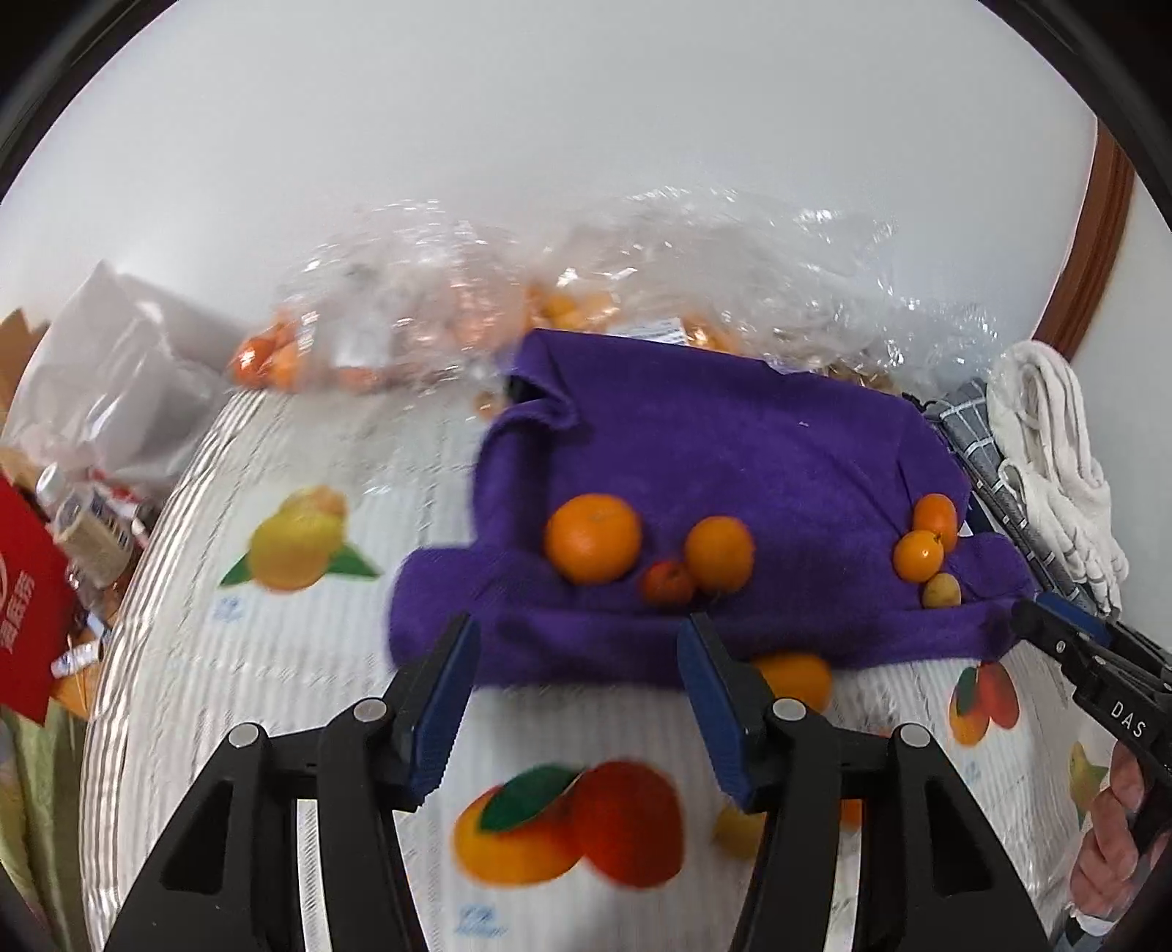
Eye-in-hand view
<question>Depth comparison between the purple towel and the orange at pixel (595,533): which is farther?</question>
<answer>The purple towel.</answer>
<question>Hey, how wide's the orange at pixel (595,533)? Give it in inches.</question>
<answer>1.6 inches.</answer>
